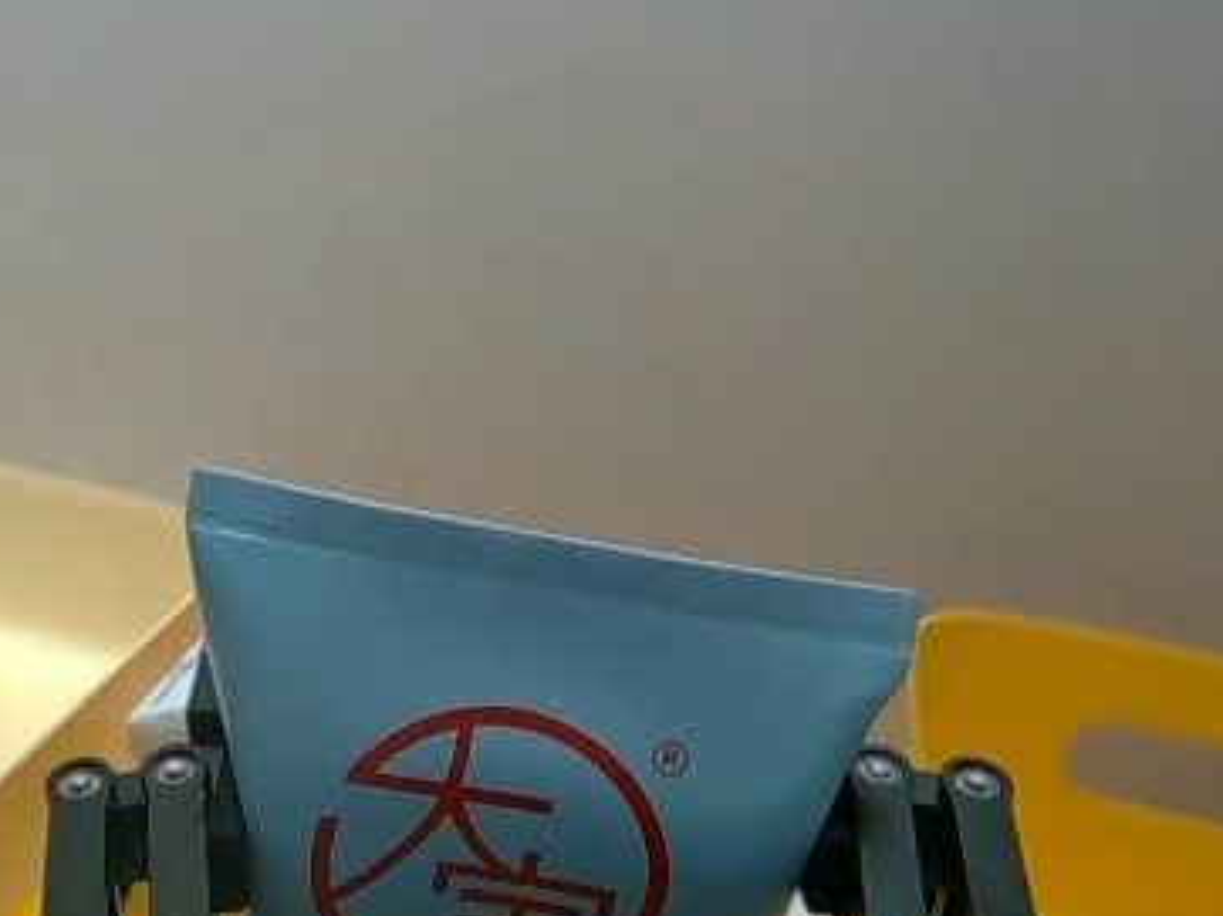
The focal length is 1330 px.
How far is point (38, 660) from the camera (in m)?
0.57
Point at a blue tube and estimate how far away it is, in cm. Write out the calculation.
Pixel: (521, 735)
Edges: (226, 718), (819, 821)
Span in the image = √((819 - 226)² + (821 - 718)²) = 602 px
True span ≈ 6.6 cm
Distance from the camera = focal length × true span / span in the image = 1330 × 6.6 / 602 = 14.6 cm
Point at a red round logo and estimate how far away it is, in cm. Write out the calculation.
Pixel: (471, 853)
Edges: (316, 838), (653, 813)
Span in the image = √((653 - 316)² + (838 - 813)²) = 338 px
True span ≈ 3.7 cm
Distance from the camera = focal length × true span / span in the image = 1330 × 3.7 / 338 = 14.6 cm
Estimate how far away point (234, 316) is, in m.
0.53
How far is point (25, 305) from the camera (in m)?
0.56
